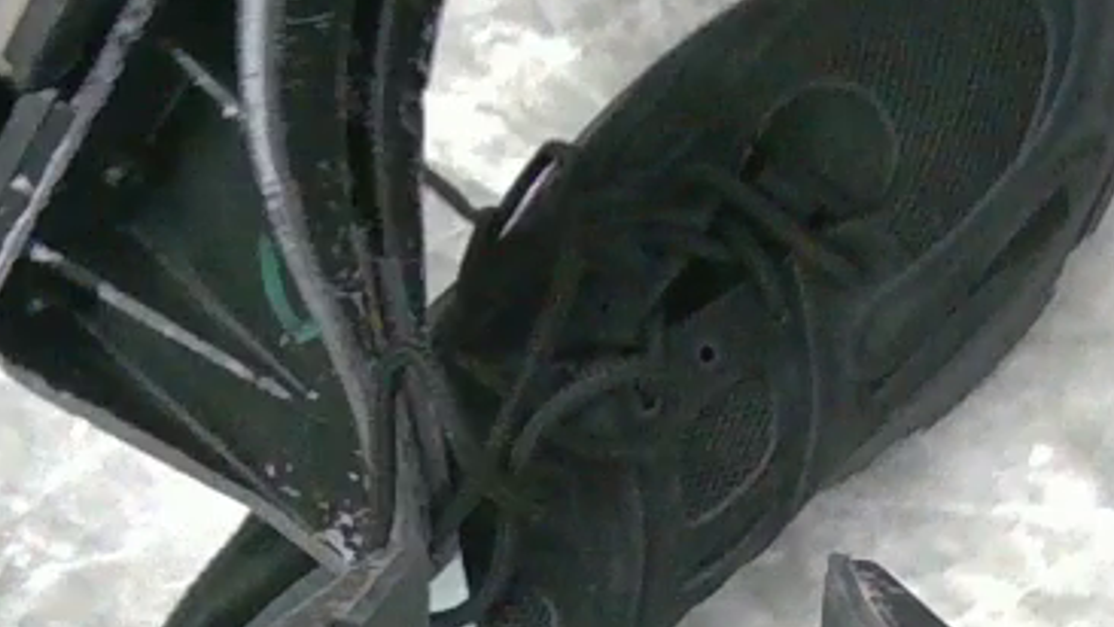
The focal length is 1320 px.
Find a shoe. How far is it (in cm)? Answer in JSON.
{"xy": [762, 266], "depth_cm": 25.8}
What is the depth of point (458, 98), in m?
0.345
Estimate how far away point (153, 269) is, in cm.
19.8
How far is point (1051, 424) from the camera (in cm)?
31.4
